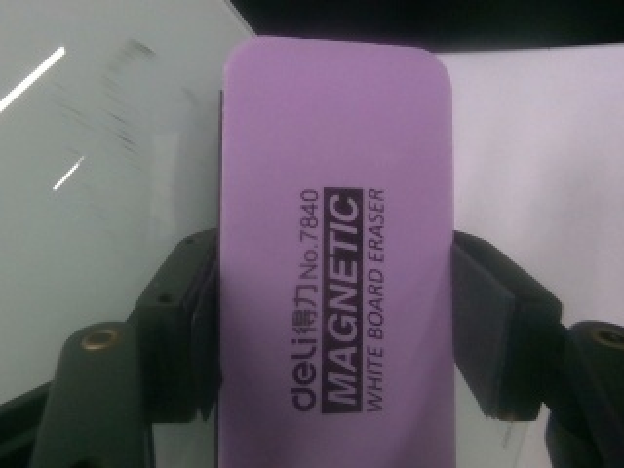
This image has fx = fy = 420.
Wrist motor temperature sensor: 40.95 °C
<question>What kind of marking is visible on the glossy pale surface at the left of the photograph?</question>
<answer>Faint dark smudges</answer>
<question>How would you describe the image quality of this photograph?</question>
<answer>The image is somewhat soft and grainy, although the large printed lettering remains legible.</answer>
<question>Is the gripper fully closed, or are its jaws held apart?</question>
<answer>The gripper is partly open, with its jaws held apart on either side of an object.</answer>
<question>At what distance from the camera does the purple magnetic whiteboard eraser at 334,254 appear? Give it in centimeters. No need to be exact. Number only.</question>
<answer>9</answer>
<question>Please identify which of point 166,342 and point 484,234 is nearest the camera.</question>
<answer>point 166,342</answer>
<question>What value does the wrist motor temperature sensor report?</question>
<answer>40.95 °C</answer>
